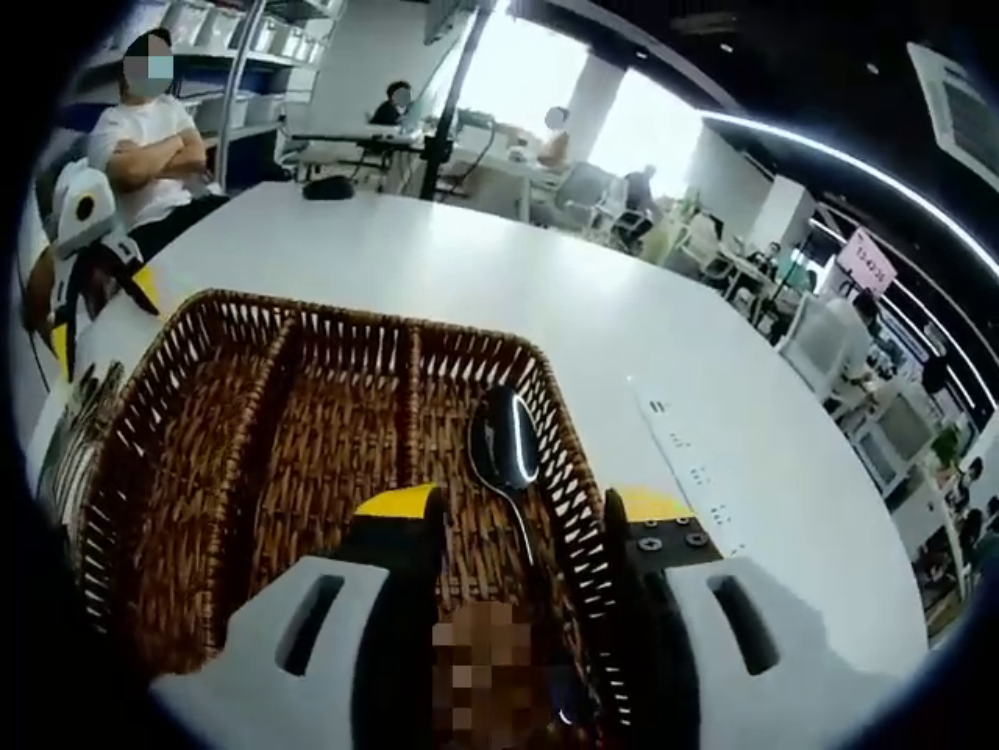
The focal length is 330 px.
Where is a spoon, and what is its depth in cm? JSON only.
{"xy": [501, 428], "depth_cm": 18.6}
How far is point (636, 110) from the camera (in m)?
3.02
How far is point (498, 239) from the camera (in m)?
0.52
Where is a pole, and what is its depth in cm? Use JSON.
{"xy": [439, 155], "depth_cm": 68.6}
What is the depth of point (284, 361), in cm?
16.1
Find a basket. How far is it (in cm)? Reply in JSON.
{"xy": [269, 414], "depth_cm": 13.9}
